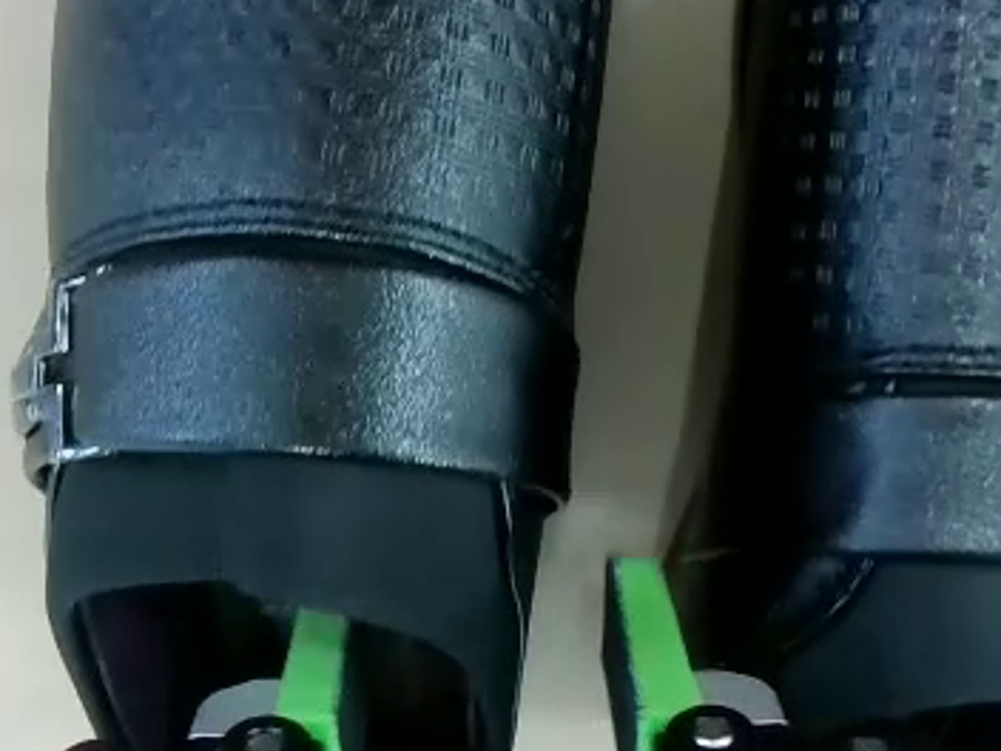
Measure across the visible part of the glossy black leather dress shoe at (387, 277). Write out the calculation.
True span: about 6.8 cm
Edge pixels: (51, 248), (570, 294)
Span in the image = sqrt((570 - 51)^2 + (294 - 248)^2) = 521 px
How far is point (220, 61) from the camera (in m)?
0.117
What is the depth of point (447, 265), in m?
0.117
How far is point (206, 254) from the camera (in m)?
0.114
